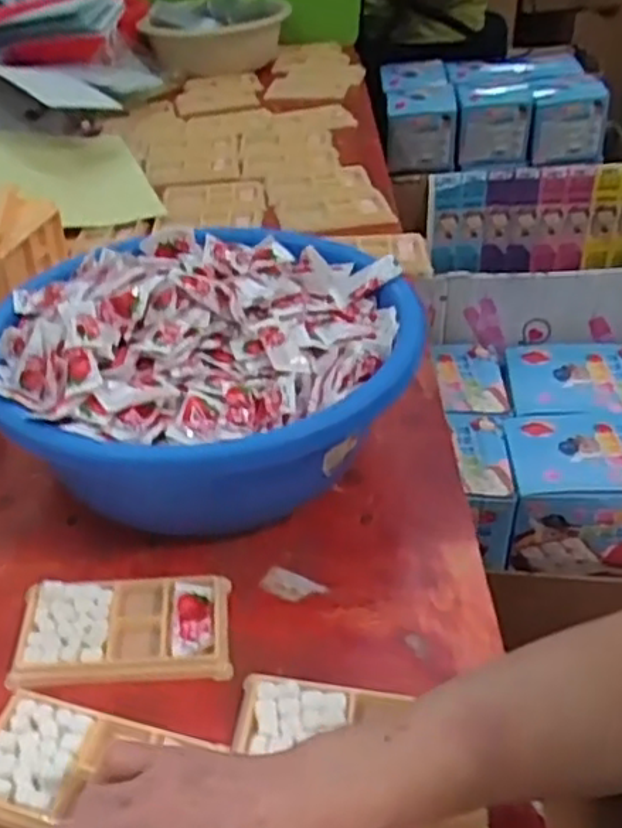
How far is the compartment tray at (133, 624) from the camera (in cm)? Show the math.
Endpoints: (18, 636), (228, 627)
Real size ≈ 13.6 cm
Size in the image = √((228 - 18)² + (636 - 627)²) = 210 px
Focal length ≈ 820 px
Depth = focal length × real size / size in the image = 820 × 13.6 / 210 = 53.1 cm
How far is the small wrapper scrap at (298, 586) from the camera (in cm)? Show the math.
Endpoints: (269, 567), (326, 593)
Real size ≈ 4.3 cm
Size in the image = √((326 - 269)² + (593 - 567)²) = 63 px
Depth = focal length × real size / size in the image = 820 × 4.3 / 63 = 56.0 cm
